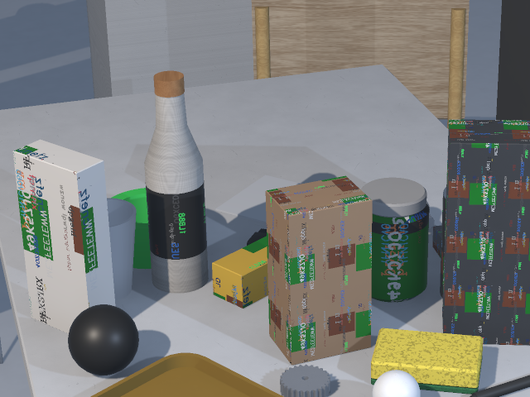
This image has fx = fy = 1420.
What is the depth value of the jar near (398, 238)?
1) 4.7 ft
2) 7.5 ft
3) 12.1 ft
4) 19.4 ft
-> 1
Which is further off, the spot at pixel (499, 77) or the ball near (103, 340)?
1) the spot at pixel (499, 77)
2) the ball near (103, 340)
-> 1
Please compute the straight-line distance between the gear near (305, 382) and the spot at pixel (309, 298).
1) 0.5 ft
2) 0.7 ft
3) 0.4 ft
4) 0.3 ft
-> 4
